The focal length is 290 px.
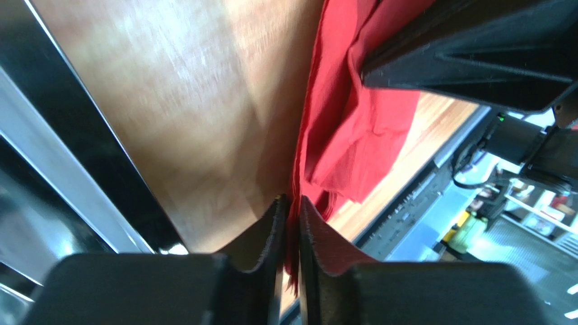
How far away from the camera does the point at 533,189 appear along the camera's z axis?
3861 millimetres

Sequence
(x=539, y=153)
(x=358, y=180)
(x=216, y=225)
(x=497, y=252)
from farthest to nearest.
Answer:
(x=497, y=252) > (x=539, y=153) > (x=358, y=180) > (x=216, y=225)

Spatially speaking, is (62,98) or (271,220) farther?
(271,220)

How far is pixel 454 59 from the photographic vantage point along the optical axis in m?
0.121

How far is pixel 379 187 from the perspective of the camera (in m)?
0.267

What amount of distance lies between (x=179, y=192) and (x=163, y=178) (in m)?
0.010

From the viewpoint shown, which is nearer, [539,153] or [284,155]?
[284,155]

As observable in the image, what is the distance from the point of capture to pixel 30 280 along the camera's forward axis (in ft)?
0.289

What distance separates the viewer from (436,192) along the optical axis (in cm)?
43.4

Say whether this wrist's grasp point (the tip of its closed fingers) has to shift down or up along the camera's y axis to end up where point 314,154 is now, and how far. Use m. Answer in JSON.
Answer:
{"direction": "up", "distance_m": 0.025}

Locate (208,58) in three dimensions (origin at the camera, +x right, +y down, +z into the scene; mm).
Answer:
(-27, -34, 93)

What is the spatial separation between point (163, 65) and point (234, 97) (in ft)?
0.093

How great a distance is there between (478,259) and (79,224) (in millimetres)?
4669

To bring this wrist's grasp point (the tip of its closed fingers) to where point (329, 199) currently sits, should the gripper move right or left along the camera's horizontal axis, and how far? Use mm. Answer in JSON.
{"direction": "right", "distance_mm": 22}

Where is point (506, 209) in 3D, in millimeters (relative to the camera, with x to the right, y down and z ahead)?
(2977, 617, 4039)

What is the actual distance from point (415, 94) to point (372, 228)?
0.188 metres

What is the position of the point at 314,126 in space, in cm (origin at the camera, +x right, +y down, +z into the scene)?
(1.0, -1.8, 13.8)

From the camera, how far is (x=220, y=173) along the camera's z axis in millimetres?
122

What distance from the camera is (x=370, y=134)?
172 millimetres

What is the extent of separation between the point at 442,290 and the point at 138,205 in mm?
97

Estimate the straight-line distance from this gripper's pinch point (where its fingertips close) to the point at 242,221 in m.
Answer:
0.027

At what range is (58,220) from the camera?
0.274 feet

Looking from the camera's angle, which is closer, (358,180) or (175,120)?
(175,120)

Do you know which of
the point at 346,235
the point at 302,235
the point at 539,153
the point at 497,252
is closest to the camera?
the point at 302,235

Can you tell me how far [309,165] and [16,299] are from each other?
0.382ft

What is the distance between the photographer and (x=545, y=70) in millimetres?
111

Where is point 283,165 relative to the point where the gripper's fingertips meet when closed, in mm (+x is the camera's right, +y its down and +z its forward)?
(-4, -19, 1)
